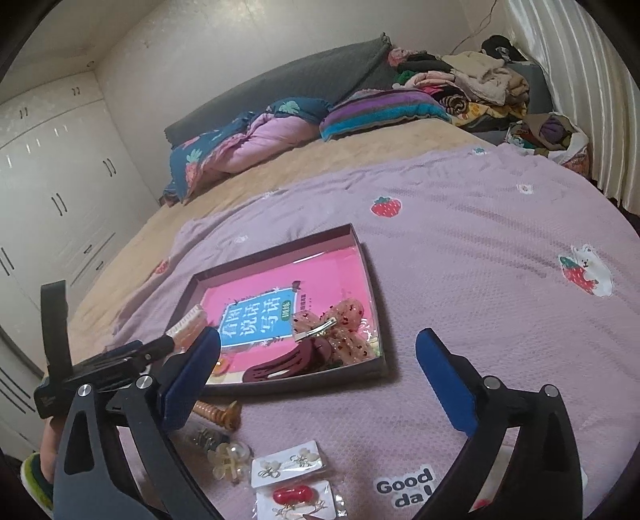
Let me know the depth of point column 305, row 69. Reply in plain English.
Along the camera's viewing axis, point column 305, row 69 is 1.52 metres out.
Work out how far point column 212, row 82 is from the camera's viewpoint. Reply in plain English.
The camera's distance to point column 212, row 82 comes out to 1.68 metres.
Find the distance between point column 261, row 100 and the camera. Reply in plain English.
Looking through the camera, point column 261, row 100 is about 1.67 metres away.
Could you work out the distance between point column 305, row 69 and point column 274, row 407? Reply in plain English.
The straight-line distance between point column 305, row 69 and point column 274, row 407 is 2.13 metres.
